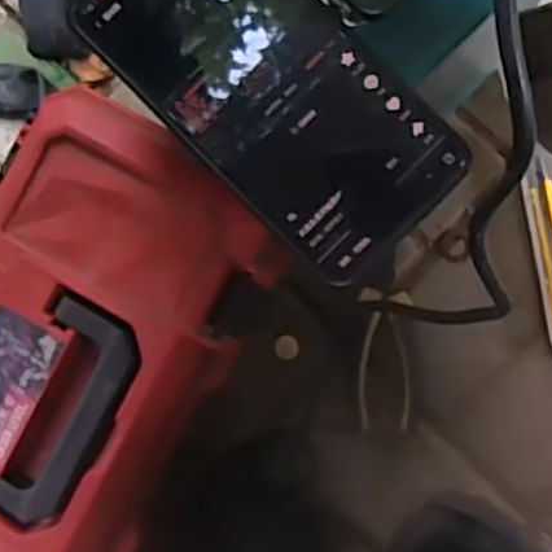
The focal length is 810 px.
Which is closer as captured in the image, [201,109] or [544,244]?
[201,109]

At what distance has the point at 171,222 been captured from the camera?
510mm

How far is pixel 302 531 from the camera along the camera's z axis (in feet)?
2.16

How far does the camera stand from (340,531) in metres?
0.66

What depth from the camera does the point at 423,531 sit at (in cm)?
63.1

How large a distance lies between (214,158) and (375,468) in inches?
15.82

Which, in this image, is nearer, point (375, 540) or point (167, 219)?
point (167, 219)

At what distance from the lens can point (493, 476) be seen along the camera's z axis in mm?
655

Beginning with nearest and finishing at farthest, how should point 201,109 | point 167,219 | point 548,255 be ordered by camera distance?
point 201,109, point 167,219, point 548,255

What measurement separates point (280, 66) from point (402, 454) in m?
0.41

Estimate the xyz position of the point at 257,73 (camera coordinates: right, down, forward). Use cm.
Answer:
(-0.8, -8.2, 32.2)

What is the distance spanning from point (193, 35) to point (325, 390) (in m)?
0.40

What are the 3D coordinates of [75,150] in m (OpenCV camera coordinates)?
(-0.127, -0.080, 0.517)

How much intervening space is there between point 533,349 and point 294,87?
1.318 ft

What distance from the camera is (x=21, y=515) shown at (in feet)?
1.75

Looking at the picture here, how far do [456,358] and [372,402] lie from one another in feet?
0.24

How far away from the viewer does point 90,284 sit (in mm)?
519

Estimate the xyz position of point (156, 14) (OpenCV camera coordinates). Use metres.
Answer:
(-0.049, -0.107, 0.323)

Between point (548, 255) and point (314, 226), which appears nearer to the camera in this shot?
point (314, 226)

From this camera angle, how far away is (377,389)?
0.66 meters

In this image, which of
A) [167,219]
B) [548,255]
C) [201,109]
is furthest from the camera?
[548,255]

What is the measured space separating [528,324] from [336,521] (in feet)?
0.70

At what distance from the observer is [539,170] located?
62.2cm
